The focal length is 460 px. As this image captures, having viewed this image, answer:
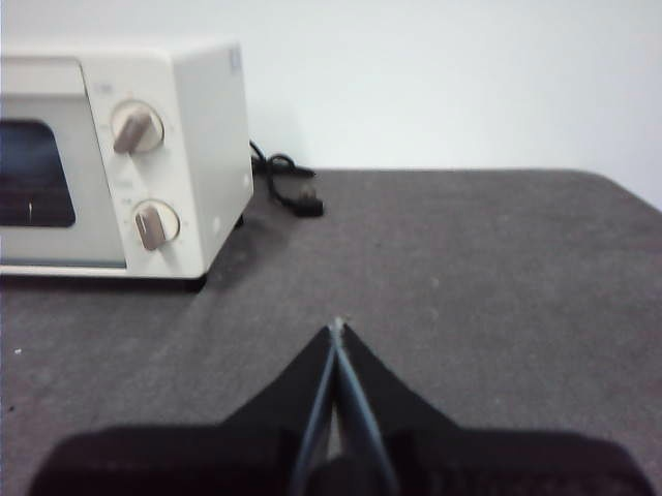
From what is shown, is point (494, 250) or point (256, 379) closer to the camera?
point (256, 379)

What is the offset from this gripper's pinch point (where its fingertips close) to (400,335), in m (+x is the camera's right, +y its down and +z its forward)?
(0.049, 0.045, 0.238)

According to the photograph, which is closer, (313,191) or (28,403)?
(28,403)

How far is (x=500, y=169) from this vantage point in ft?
2.518

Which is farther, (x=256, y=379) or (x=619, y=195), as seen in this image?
(x=619, y=195)

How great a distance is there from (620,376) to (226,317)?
30.1cm

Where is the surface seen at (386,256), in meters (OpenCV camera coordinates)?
(0.050, 0.011, 0.492)

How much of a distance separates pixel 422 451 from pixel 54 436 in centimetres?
30.2

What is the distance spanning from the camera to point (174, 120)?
33.4 centimetres

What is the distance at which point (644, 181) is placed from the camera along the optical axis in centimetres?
77.3

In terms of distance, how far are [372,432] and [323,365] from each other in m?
0.025

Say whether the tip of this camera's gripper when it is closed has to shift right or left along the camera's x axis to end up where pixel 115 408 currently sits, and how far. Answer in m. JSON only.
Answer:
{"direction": "left", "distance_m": 0.143}

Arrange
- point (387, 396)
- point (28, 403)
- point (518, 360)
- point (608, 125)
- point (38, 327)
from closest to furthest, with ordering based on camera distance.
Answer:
point (387, 396) < point (28, 403) < point (518, 360) < point (38, 327) < point (608, 125)

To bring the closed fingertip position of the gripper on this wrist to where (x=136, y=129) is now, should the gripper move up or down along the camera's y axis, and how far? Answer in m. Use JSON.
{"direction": "up", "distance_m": 0.107}

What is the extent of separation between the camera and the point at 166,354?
0.348 m

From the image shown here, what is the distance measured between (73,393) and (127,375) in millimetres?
34

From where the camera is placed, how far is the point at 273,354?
34.8 cm

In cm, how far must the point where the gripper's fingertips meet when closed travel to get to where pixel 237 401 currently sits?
20.1

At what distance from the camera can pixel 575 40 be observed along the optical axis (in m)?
0.678

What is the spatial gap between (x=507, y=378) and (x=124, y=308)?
312mm

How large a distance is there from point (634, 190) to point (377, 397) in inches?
33.51

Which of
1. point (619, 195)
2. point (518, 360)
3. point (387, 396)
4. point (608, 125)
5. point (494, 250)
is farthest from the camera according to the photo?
point (608, 125)

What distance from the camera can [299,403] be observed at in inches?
3.39

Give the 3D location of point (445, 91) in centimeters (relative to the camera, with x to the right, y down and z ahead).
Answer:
(16.2, -23.8, 71.5)

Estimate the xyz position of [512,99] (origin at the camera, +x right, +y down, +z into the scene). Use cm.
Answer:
(26.6, -22.6, 72.0)

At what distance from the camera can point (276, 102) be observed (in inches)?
28.58

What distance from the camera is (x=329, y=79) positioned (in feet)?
2.325
